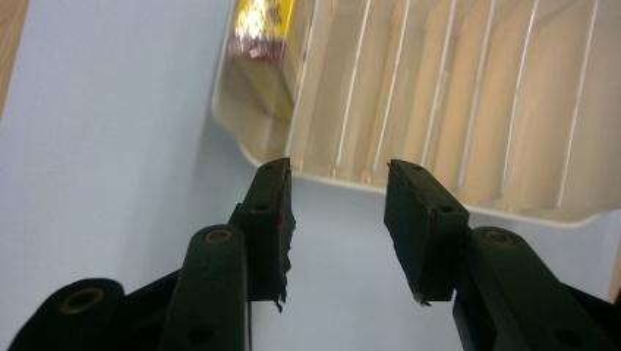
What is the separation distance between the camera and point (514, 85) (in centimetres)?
23.6

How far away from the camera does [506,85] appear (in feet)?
0.78

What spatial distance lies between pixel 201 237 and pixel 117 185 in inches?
9.17

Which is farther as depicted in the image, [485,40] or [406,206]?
[485,40]

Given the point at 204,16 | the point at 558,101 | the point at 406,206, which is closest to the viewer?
the point at 406,206

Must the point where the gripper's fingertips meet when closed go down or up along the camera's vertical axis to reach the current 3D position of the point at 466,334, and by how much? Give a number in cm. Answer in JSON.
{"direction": "down", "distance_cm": 2.7}

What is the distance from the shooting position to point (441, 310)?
0.24 m

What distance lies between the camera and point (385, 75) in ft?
0.81

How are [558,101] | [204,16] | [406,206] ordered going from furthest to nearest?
[204,16], [558,101], [406,206]

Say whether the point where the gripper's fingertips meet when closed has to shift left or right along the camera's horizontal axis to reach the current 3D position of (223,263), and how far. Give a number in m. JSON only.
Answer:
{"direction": "left", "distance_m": 0.027}

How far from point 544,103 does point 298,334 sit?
0.26 m

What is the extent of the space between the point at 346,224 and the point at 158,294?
192 millimetres

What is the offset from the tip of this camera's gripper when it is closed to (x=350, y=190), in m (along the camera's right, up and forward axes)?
(0.022, -0.004, 0.135)

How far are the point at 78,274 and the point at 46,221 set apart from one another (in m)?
0.05

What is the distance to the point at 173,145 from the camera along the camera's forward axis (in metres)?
0.26

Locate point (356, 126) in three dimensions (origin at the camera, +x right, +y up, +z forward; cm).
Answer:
(3.5, 3.8, 24.6)

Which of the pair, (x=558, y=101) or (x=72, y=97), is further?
(x=72, y=97)

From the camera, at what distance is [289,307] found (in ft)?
0.82

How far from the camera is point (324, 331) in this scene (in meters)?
0.25

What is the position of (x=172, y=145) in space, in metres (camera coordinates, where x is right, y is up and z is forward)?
(-0.113, 0.025, 0.259)

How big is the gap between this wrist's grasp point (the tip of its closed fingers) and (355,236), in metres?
0.14

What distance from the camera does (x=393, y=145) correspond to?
244 mm

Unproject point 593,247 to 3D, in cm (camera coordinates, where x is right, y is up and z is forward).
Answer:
(21.2, -5.4, 23.7)

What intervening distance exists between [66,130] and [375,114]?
0.26 metres

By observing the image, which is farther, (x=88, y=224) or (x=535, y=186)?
(x=88, y=224)

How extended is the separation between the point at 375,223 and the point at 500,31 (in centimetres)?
17.4

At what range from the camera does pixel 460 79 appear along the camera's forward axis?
241 mm
